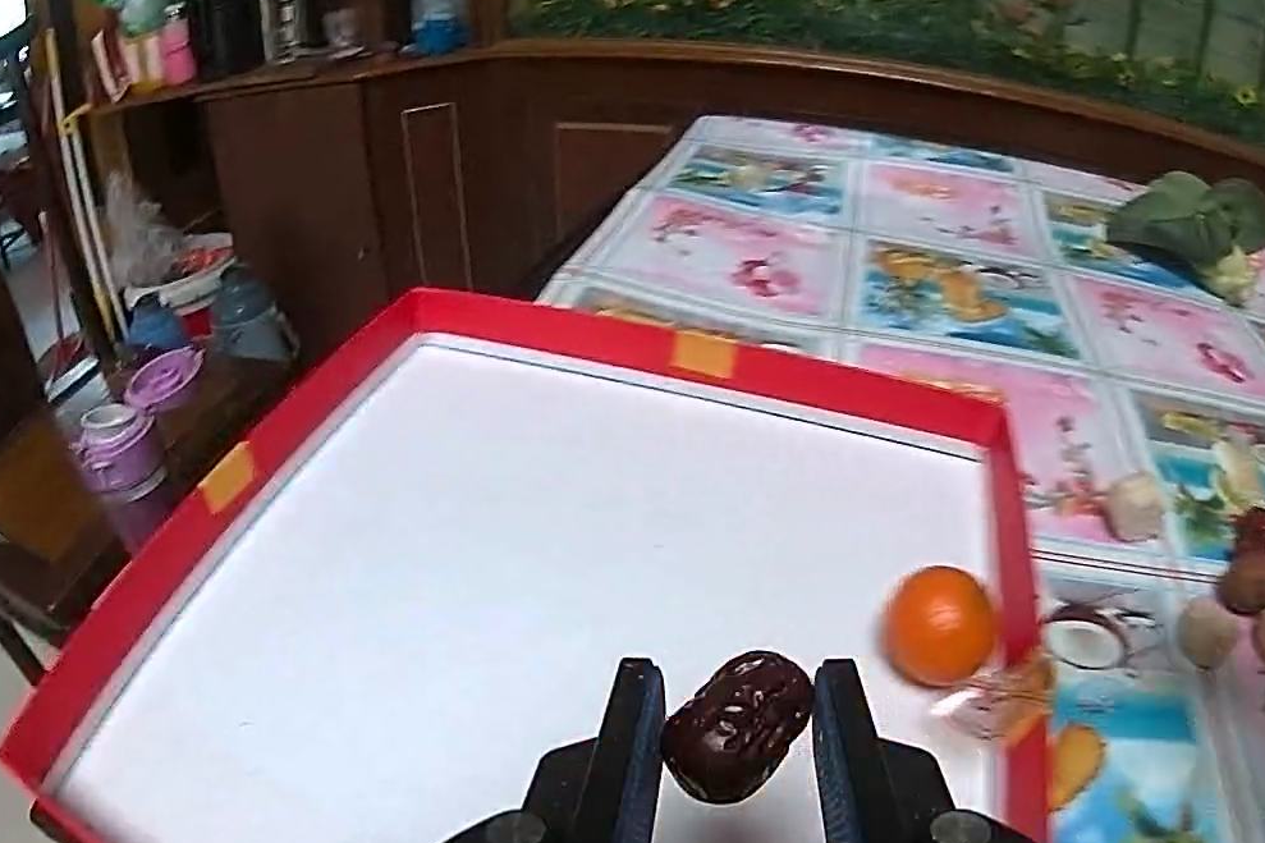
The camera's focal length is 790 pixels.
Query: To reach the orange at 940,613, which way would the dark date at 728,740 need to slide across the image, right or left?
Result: right
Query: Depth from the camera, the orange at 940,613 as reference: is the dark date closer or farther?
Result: closer
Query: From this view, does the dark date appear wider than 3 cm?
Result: Nope
